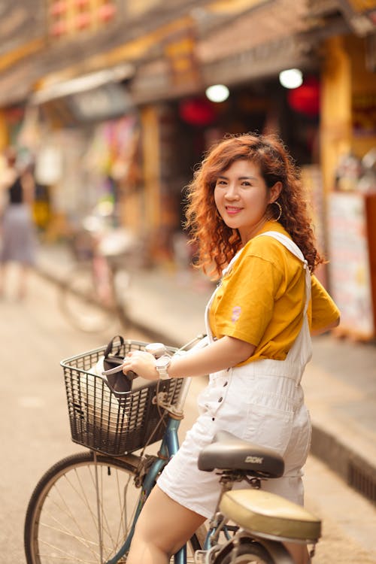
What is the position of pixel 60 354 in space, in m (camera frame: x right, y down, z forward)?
(-1.25, 0.71, 9.20)

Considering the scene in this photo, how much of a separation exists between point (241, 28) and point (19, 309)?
4.52 m

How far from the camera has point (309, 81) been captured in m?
10.3

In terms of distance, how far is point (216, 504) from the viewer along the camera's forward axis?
2912 mm

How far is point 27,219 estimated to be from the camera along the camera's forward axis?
12969 mm

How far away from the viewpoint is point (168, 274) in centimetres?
1468

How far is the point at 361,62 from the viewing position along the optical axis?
9.30 metres

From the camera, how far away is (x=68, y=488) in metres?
3.70

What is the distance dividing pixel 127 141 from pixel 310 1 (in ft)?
25.4

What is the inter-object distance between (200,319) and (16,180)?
12.5ft

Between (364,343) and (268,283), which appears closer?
(268,283)

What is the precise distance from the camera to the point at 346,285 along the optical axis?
352 inches

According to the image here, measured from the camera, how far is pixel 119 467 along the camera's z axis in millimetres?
3301

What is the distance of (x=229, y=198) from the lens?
299cm

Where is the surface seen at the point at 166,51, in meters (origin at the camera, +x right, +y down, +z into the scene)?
(-0.32, -3.48, 14.20)

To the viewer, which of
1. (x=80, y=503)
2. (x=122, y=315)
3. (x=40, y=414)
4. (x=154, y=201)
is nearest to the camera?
(x=80, y=503)

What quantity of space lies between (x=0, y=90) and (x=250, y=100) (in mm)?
13053

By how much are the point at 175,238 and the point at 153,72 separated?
8.50 ft

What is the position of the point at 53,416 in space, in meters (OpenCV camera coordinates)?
(-0.98, 0.97, 6.82)

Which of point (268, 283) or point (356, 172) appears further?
point (356, 172)

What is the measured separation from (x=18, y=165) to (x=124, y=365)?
403 inches

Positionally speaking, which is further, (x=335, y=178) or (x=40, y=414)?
(x=335, y=178)

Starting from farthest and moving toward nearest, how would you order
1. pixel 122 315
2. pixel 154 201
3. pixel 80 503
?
pixel 154 201 → pixel 122 315 → pixel 80 503
